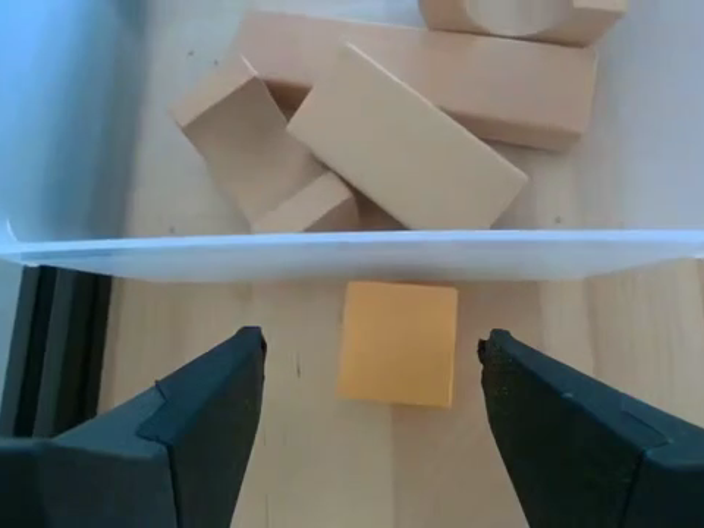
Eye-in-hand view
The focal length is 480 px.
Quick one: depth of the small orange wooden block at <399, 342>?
Approx. 4.9 inches

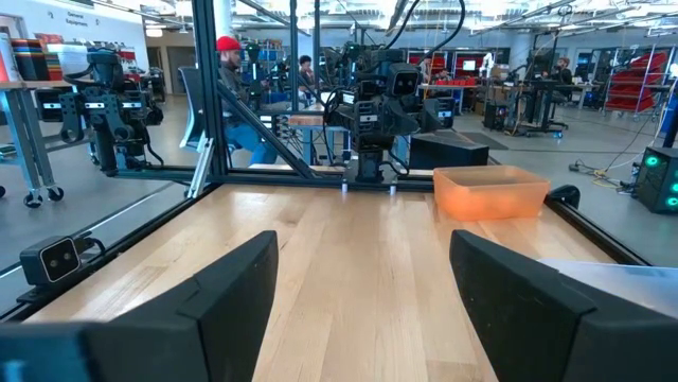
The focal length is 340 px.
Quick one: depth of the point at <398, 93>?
Approx. 24.1 inches

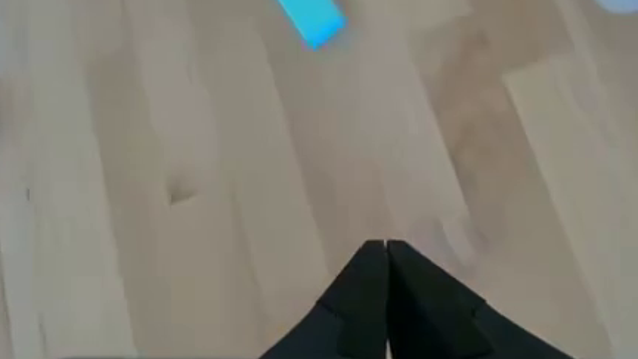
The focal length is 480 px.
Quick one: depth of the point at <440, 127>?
Approx. 11.9 inches

